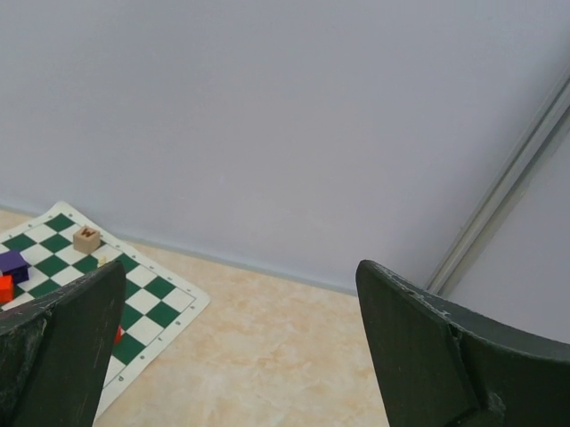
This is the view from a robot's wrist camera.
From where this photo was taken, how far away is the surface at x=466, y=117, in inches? 22.1
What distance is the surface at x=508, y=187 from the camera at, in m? 0.586
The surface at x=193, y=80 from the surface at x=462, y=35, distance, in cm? 35.6
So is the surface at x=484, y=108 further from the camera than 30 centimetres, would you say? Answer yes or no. Yes.
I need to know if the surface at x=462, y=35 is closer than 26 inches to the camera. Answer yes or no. Yes.
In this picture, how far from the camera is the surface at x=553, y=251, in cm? 49.7
